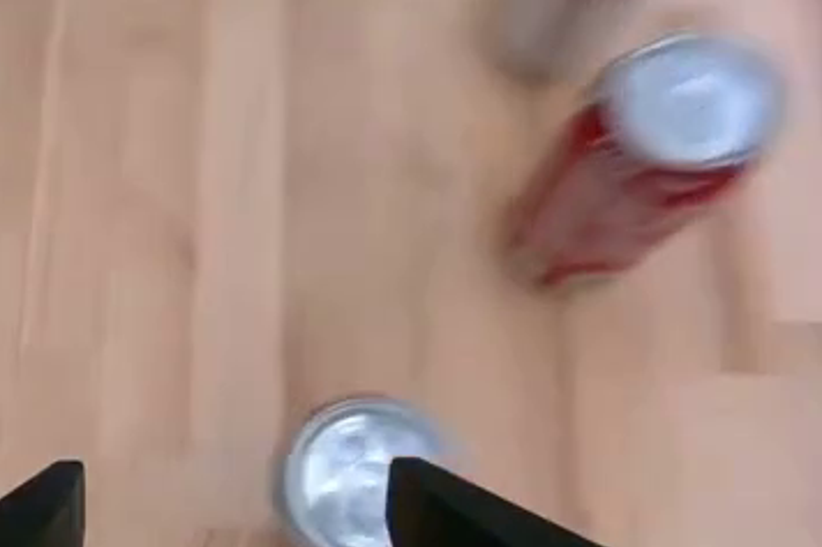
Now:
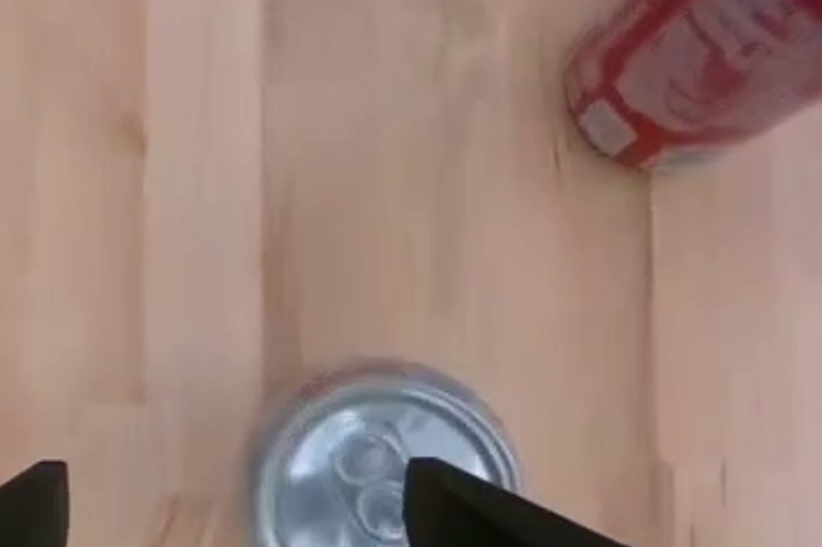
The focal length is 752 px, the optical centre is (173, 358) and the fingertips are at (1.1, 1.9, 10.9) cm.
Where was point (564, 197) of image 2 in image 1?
[504, 308]
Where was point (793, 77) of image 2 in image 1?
[631, 230]
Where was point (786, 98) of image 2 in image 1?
[632, 243]
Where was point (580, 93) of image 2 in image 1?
[513, 235]
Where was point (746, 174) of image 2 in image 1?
[632, 294]
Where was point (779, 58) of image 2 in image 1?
[620, 218]
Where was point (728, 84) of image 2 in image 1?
[595, 233]
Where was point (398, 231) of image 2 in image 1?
[385, 329]
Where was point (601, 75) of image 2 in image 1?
[524, 223]
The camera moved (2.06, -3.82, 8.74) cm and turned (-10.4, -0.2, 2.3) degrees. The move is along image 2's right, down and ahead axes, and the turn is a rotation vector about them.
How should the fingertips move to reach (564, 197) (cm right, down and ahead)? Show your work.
Match in image 1: (504, 308)
Lens distortion: small
Without the rotation = (504, 308) rotated by (10.4, 0.2, -2.3) degrees = (512, 154)
Disparity in x = 512 - 564 = -52 px
Pixels from centre = 512 - 173 = 339 px
Depth = (focal length * move right - pixels from centre * move ahead) / disparity = (752 * 2.06 - 339 * 8.74) / (-52) = (1549.12 - 2962.86) / (-52) = -1413.74 / (-52) = 27.2 cm
Right of the camera = (x - centre x) * depth / focal length = (564 - 173) * 27.2 / 752 = 14.1 cm
Down from the camera = (y - centre y) * depth / focal length = (197 - 358) * 27.2 / 752 = -5.8 cm
Offset = (right, down, depth) - fingertips = (14.1, -5.8, 27.2) - (1.1, 1.9, 10.9) = (13.0, -7.7, 16.3) cm
Between the fingers? no
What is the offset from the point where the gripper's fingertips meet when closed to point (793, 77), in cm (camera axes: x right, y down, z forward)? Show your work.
Match in image 1: (631, 230)
Lens distortion: small
Without the rotation = (631, 230) rotated by (10.4, 0.2, -2.3) degrees = (650, 63)
Disparity in x = 650 - 793 = -143 px
Pixels from centre = 650 - 173 = 477 px
Depth = (focal length * move right - pixels from centre * move ahead) / disparity = (752 * 2.06 - 477 * 8.74) / (-143) = (1549.12 - 4168.98) / (-143) = -2619.86 / (-143) = 18.3 cm
Right of the camera ~ 15.3 cm
Down from the camera ~ -6.9 cm
Offset = (right, down, depth) - fingertips = (15.3, -6.9, 18.3) - (1.1, 1.9, 10.9) = (14.2, -8.8, 7.4) cm
Between the fingers? no
